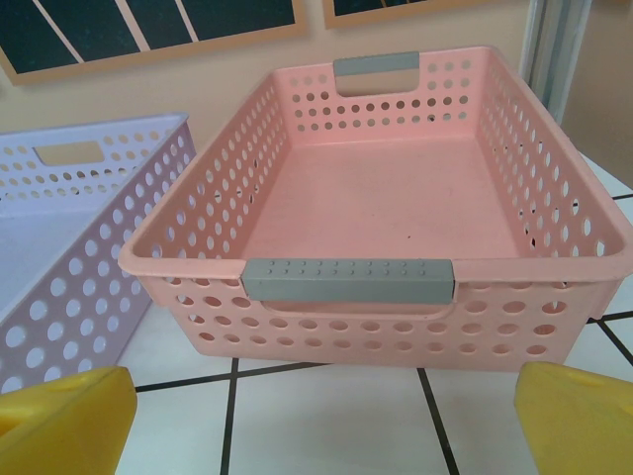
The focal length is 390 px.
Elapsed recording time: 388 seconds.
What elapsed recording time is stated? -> The stated elapsed recording time is 388 seconds.
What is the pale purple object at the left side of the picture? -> A perforated plastic basket
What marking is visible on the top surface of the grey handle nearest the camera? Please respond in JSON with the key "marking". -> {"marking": "rows of small raised bumps"}
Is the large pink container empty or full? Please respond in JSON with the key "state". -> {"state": "empty"}
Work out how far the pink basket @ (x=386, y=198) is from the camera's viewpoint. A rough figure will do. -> About 319mm.
